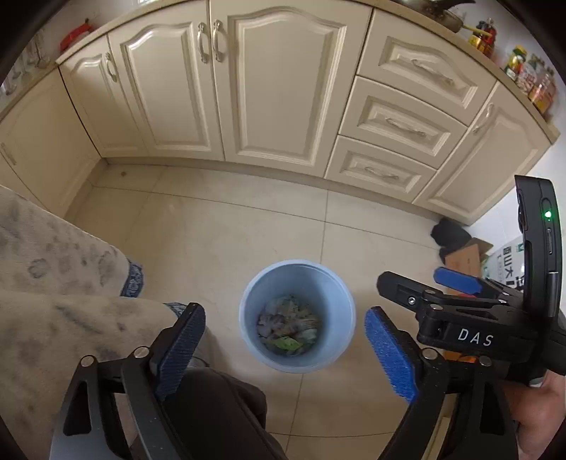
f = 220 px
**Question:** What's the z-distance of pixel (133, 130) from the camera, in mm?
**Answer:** 714 mm

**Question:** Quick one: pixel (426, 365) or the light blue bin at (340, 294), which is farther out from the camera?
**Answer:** the light blue bin at (340, 294)

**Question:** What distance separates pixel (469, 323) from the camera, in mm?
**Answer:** 99 mm

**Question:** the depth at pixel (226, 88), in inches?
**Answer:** 22 in

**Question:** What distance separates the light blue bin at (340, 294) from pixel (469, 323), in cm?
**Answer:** 43 cm

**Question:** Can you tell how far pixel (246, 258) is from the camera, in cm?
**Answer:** 79 cm

